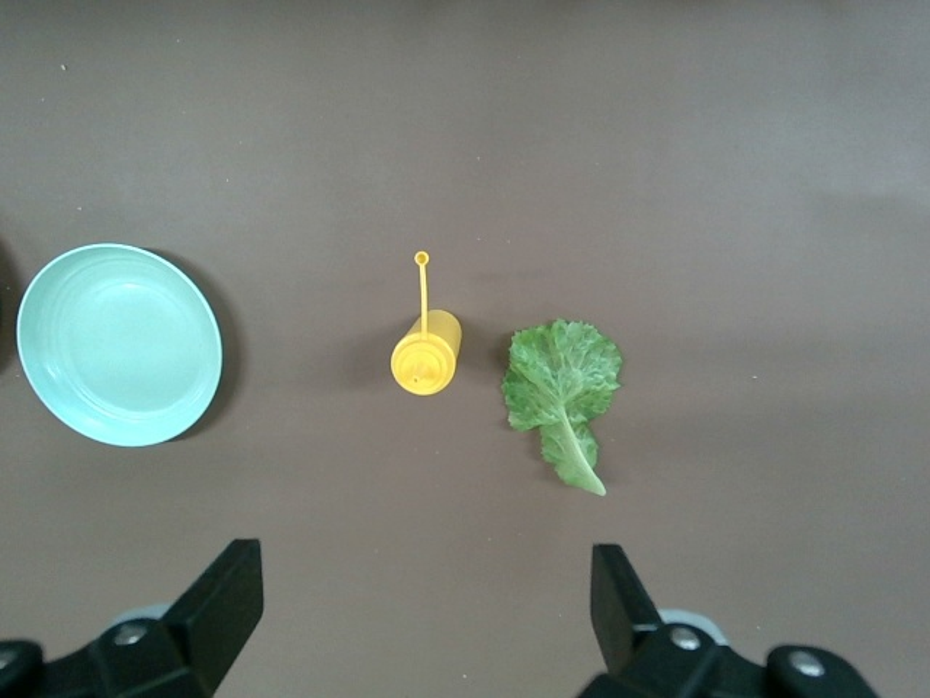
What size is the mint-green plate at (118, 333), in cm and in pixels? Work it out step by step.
True size ≈ 20.0 cm
Edges: (43, 268), (196, 420)
Size in the image = √((196 - 43)² + (420 - 268)²) = 216 px
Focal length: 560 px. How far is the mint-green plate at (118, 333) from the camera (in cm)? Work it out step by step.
Depth = focal length × true size / size in the image = 560 × 20.0 / 216 = 51.9 cm
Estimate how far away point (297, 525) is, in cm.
59.5
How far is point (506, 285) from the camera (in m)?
0.541
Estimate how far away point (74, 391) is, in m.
0.562
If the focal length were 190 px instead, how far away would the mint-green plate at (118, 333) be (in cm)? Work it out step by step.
Depth = focal length × true size / size in the image = 190 × 20.0 / 216 = 17.6 cm
